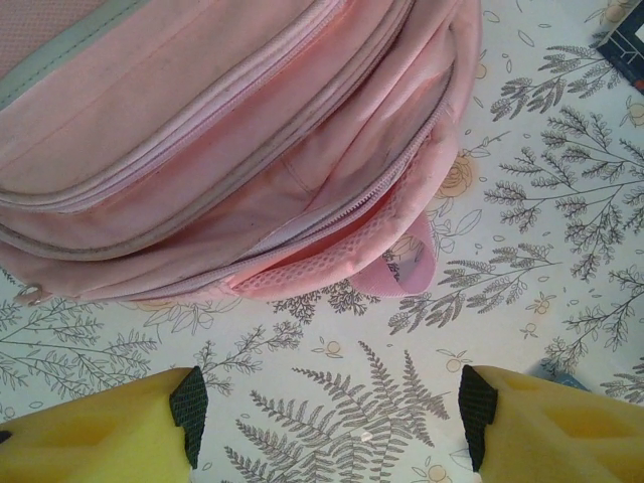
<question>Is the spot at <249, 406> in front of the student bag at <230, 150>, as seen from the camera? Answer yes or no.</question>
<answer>No</answer>
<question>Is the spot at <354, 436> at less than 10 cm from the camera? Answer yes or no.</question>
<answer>No</answer>
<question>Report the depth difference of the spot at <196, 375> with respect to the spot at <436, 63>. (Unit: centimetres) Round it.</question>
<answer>About -8 cm</answer>
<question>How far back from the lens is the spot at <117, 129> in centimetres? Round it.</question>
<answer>About 16 cm</answer>
